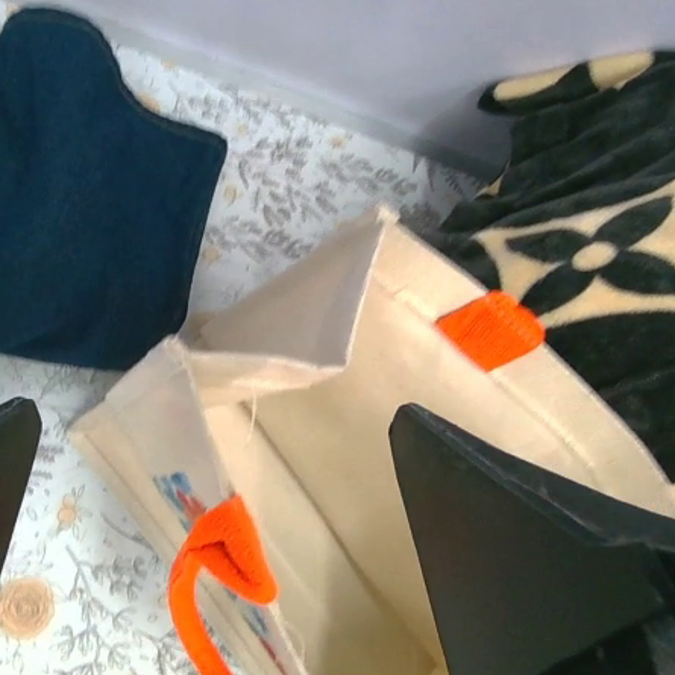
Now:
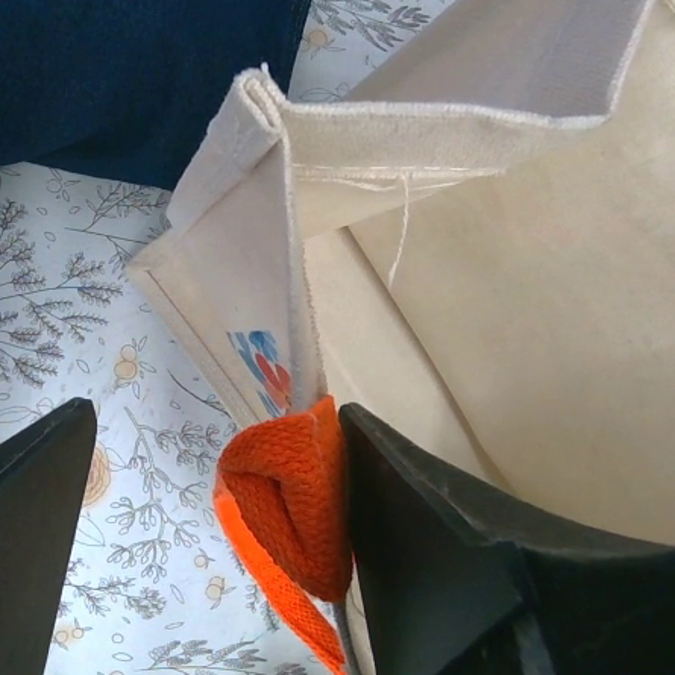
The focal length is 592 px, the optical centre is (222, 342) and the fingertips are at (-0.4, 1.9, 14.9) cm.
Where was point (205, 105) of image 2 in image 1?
[128, 314]
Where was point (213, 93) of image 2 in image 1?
[133, 306]
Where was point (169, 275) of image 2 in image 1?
[102, 437]
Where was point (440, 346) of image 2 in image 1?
[316, 483]
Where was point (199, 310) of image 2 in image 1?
[127, 463]
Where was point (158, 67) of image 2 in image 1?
[94, 289]
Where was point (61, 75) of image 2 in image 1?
[23, 297]
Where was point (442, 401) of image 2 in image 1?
[323, 526]
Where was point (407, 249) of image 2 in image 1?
[281, 410]
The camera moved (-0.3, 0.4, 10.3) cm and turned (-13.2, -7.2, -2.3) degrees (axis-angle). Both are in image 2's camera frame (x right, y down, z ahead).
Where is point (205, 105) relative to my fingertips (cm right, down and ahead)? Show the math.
Match in image 1: (128, 314)
Lens distortion: small
Corrected for the turn = (128, 314) rotated by (13.2, 7.2, 2.3) degrees = (205, 172)
Disparity in y = 172 − 105 = 67 px
Pixels from centre = 172 − 342 = -170 px
Depth = (focal length × move down − pixels from centre × move ahead) / disparity = (592 × 0.4 − (-170) × 10.3) / 67 = (236.8 − (-1751)) / 67 = 1987.8 / 67 = 29.7 cm
Right of the camera = (x − centre x) × depth / focal length = (205 − 222) × 29.7 / 592 = -0.9 cm
Down from the camera = (y − centre y) × depth / focal length = (105 − 342) × 29.7 / 592 = -11.9 cm
Offset = (right, down, depth) − fingertips = (-0.9, -11.9, 29.7) − (-0.4, 1.9, 14.9) = (-0.5, -13.8, 14.8) cm
Between the fingers? no
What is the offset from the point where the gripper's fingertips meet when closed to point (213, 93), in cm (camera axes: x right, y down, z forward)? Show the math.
Match in image 1: (133, 306)
Lens distortion: small
Corrected for the turn = (133, 306) rotated by (13.2, 7.2, 2.3) degrees = (211, 163)
Disparity in y = 163 − 93 = 70 px
Pixels from centre = 163 − 342 = -179 px
Depth = (focal length × move down − pixels from centre × move ahead) / disparity = (592 × 0.4 − (-179) × 10.3) / 70 = (236.8 − (-1843.7)) / 70 = 2080.5 / 70 = 29.7 cm
Right of the camera = (x − centre x) × depth / focal length = (213 − 222) × 29.7 / 592 = -0.5 cm
Down from the camera = (y − centre y) × depth / focal length = (93 − 342) × 29.7 / 592 = -12.5 cm
Offset = (right, down, depth) − fingertips = (-0.5, -12.5, 29.7) − (-0.4, 1.9, 14.9) = (-0.1, -14.4, 14.8) cm
Between the fingers? no
